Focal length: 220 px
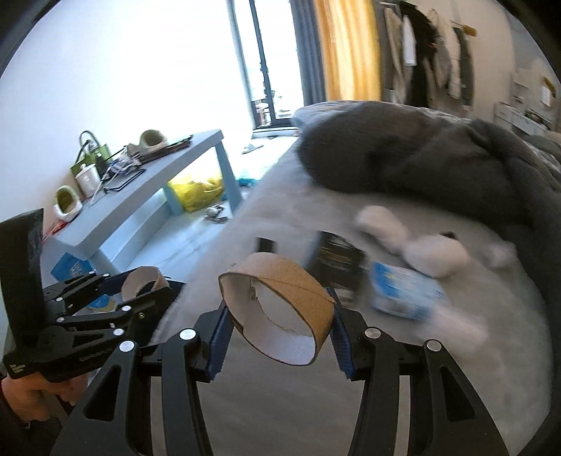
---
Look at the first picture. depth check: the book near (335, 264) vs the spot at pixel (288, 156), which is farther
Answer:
It's the spot at pixel (288, 156).
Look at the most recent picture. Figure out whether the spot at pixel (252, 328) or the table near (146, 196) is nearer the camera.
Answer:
The spot at pixel (252, 328) is closer.
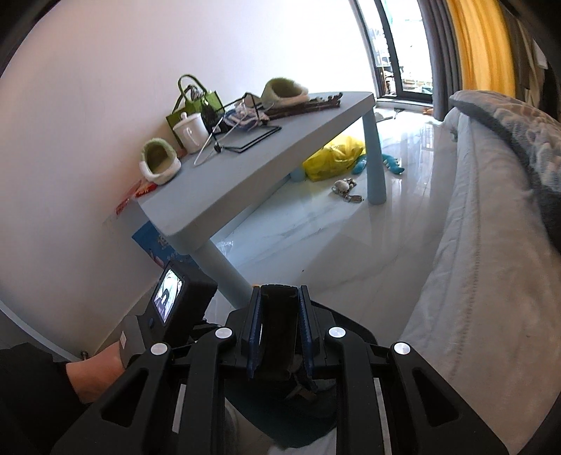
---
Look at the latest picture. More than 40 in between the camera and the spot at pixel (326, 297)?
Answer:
no
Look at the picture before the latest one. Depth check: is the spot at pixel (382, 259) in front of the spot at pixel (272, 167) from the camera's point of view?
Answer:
yes
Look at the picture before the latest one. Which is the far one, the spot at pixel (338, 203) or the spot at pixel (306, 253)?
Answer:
That's the spot at pixel (338, 203).
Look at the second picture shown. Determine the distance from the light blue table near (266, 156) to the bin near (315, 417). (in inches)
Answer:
I get 23.7 in.
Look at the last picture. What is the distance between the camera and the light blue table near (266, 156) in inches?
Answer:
It's 14.6 in away.
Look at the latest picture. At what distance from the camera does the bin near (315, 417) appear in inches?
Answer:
The depth is 15.3 in.
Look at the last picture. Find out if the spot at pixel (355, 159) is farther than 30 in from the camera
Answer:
yes
